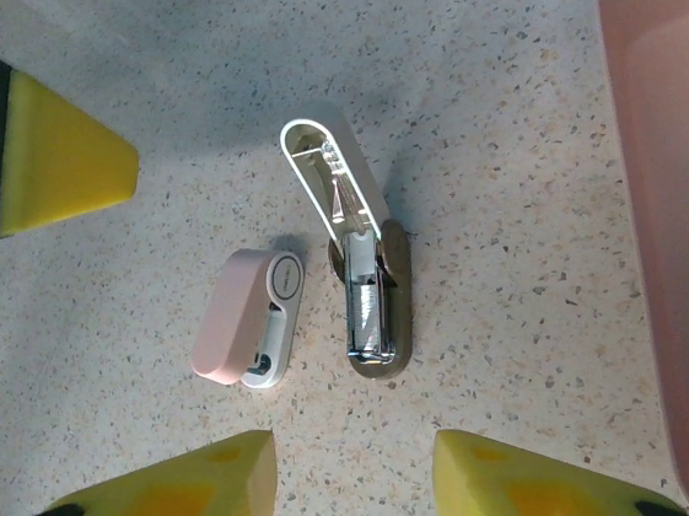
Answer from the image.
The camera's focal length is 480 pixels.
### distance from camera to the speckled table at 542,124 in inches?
about 7.8 in

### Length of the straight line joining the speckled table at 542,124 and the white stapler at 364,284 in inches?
about 3.8 in

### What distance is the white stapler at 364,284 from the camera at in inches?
about 7.9 in

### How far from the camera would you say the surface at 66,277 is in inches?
about 13.7 in

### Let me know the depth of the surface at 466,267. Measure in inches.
about 7.8 in

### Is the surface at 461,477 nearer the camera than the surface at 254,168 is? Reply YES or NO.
YES

